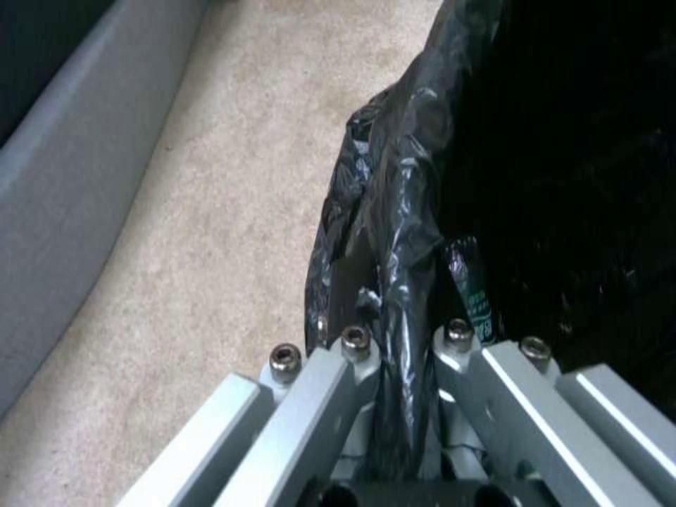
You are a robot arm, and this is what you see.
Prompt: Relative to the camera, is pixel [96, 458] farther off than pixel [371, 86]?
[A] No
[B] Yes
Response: [A] No

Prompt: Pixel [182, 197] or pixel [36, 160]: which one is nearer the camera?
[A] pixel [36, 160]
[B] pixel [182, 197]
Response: [A] pixel [36, 160]

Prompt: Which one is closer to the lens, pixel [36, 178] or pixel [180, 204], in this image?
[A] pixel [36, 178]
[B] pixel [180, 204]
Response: [A] pixel [36, 178]

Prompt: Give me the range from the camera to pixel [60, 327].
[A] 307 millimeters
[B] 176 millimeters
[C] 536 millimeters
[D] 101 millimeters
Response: [C] 536 millimeters

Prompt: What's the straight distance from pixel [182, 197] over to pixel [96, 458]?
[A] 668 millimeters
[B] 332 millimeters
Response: [B] 332 millimeters

